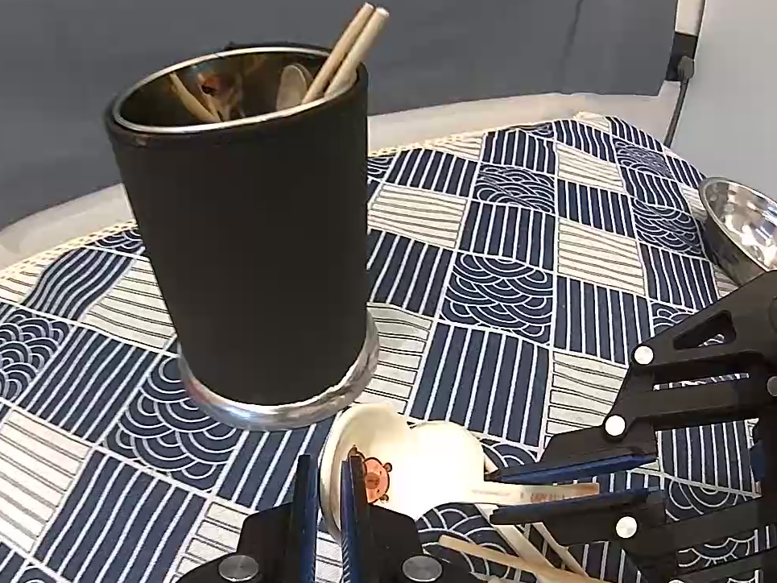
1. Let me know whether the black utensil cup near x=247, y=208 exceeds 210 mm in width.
No
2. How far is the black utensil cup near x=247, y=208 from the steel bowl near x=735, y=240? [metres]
Looks like 0.374 m.
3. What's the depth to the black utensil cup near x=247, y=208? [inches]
Depth: 6.5 in.
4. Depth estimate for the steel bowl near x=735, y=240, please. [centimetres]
Depth: 28.5 cm.
